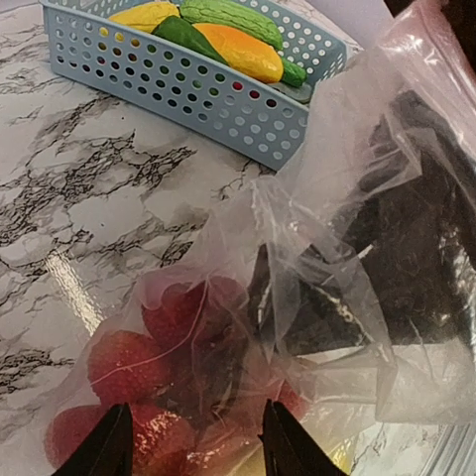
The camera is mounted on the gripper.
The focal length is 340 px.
**Question:** How far is the blue-grey basket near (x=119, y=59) from my fingertips? I need it in cm.
**Answer:** Around 27.0 cm

